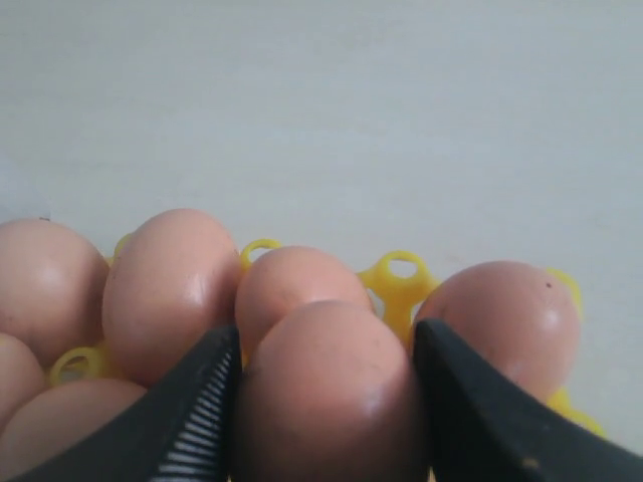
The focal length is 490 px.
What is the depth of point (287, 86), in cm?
29.3
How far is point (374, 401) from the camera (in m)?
0.090
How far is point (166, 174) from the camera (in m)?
0.261
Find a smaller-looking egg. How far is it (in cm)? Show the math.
Position in the image: (291, 276)
Opposite edges: (235, 313), (349, 268)
Size in pixels = √((349 − 235)² + (313 − 268)²) = 123 px
Actual size ≈ 3.6 cm
Depth = focal length × actual size ÷ size in pixels = 490 × 3.6 ÷ 123 = 14.3 cm
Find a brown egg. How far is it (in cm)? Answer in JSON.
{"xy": [329, 409], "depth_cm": 8.8}
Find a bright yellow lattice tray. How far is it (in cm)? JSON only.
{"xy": [400, 293], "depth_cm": 16.2}
